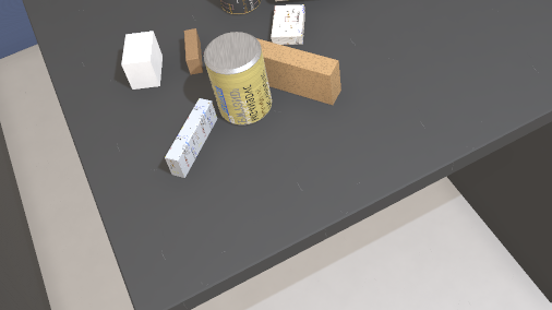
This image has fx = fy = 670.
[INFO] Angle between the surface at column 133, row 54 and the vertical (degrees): 90
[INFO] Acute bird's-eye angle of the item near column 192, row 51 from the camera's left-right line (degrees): 82
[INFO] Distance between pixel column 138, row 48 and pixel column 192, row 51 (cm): 7.6
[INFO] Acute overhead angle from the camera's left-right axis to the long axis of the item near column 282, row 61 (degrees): 27
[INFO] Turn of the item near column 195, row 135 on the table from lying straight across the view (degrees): 69
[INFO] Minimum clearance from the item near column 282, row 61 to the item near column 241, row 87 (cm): 0.5
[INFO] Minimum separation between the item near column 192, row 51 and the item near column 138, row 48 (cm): 4.0
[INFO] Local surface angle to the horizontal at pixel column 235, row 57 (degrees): 0
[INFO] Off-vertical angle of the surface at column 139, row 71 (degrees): 0
